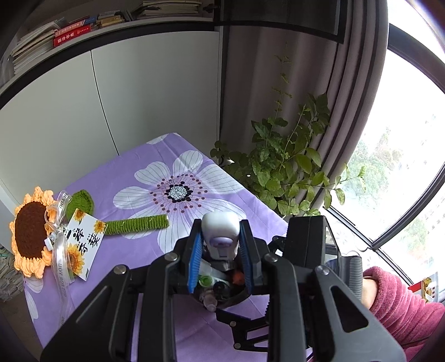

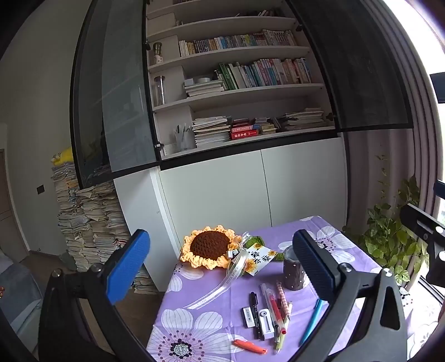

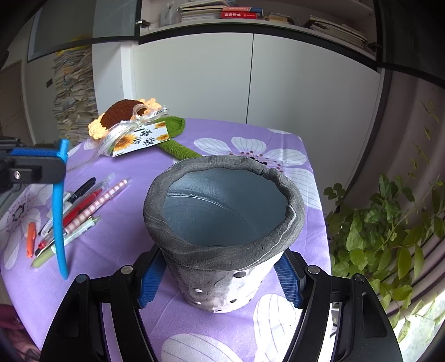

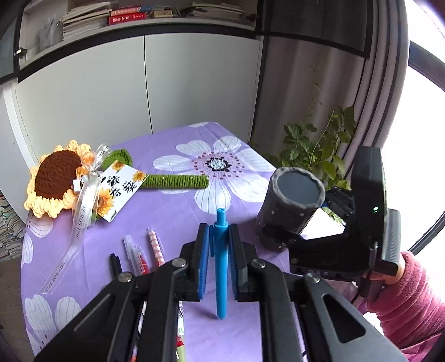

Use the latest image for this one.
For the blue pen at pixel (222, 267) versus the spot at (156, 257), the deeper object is the spot at (156, 257).
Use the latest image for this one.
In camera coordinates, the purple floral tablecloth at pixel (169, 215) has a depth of 27 cm.
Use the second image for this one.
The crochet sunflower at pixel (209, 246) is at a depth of 50 cm.
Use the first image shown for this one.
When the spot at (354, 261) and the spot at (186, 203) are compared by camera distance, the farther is the spot at (186, 203).
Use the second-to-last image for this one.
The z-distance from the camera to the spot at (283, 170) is 27 cm.
